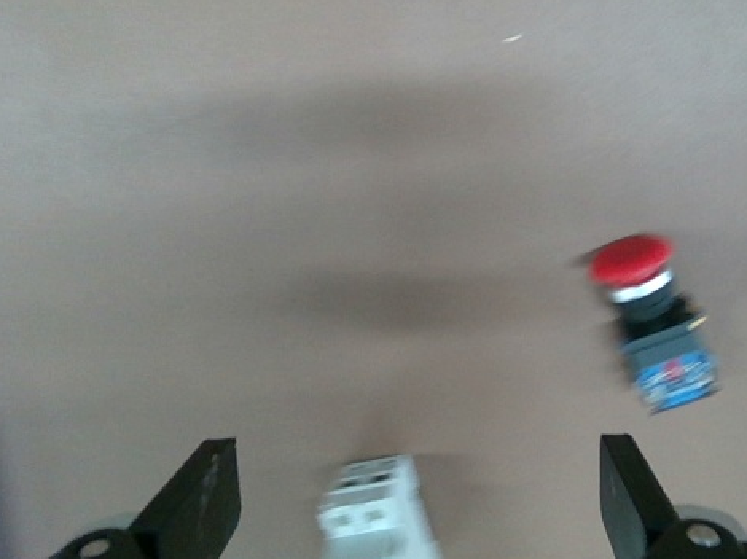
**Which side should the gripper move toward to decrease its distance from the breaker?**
left

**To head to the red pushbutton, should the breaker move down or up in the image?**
up

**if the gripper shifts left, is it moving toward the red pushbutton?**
No

